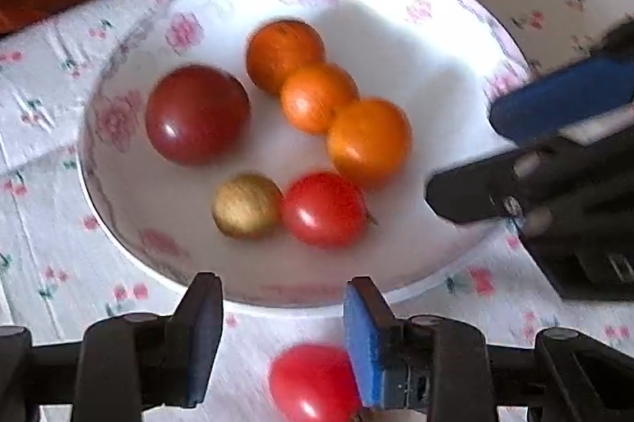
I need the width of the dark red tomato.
0.04 meters
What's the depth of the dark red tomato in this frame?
0.23 meters
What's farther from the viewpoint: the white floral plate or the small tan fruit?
the white floral plate
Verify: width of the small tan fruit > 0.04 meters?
no
